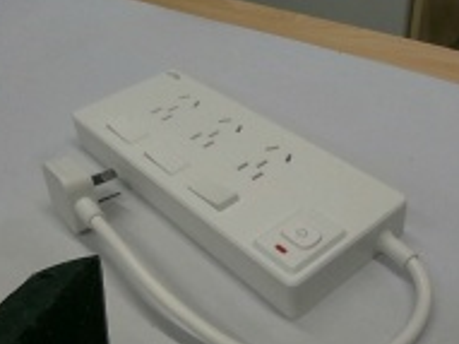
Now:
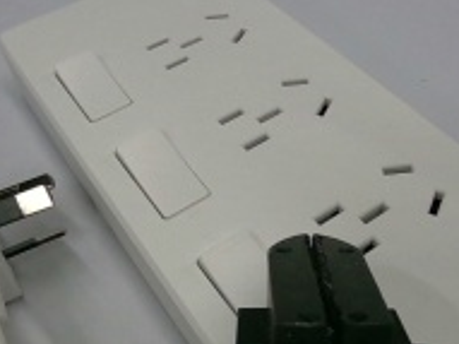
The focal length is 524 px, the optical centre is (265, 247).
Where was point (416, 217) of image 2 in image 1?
[280, 163]
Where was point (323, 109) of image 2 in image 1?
[238, 129]
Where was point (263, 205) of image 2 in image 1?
[213, 166]
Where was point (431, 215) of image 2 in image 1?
[286, 162]
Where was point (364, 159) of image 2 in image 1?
[257, 146]
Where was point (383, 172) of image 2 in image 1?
[265, 149]
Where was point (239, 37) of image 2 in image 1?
[196, 104]
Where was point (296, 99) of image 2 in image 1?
[226, 127]
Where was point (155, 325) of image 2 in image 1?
[168, 228]
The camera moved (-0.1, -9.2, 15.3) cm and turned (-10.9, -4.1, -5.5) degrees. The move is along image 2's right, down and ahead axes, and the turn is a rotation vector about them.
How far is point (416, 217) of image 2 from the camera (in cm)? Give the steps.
Same point in image 1: (280, 163)
Lens distortion: small
Without the rotation = (280, 163) rotated by (10.9, 4.1, 5.5) degrees = (333, 59)
Disparity in y = 59 - 217 = -158 px
Pixels from centre = 59 - 247 = -188 px
Depth = (focal length * move down - pixels from centre * move ahead) / disparity = (524 * (-9.2) - (-188) * 15.3) / (-158) = (-4820.8 - (-2876.4)) / (-158) = -1944.4 / (-158) = 12.3 cm
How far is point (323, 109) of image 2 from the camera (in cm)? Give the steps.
Same point in image 1: (238, 129)
Lens distortion: small
Without the rotation = (238, 129) rotated by (10.9, 4.1, 5.5) degrees = (292, 18)
Disparity in y = 18 - 109 = -91 px
Pixels from centre = 18 - 247 = -229 px
Depth = (focal length * move down - pixels from centre * move ahead) / disparity = (524 * (-9.2) - (-229) * 15.3) / (-91) = (-4820.8 - (-3503.7)) / (-91) = -1317.1 / (-91) = 14.5 cm
